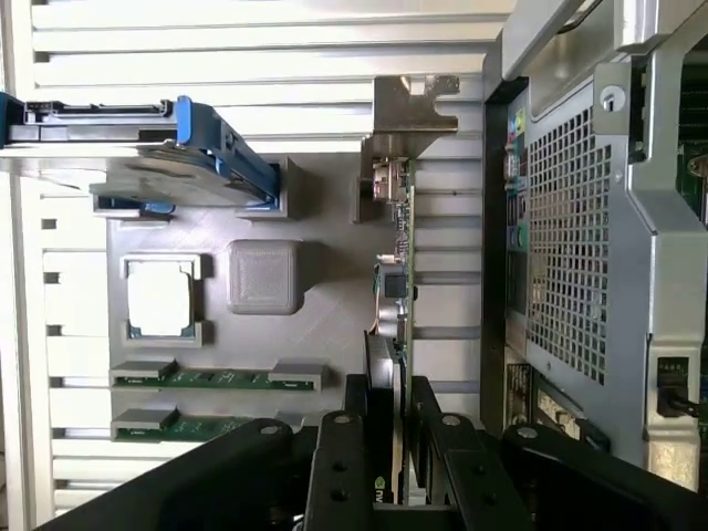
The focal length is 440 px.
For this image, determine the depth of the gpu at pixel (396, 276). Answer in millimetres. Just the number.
152
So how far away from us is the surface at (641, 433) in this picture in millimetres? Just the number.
142
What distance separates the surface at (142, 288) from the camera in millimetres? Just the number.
299
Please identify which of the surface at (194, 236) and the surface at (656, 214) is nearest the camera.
surface at (656, 214)
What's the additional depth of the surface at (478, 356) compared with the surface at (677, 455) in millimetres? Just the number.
172
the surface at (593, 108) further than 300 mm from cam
No
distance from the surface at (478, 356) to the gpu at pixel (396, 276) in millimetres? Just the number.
186
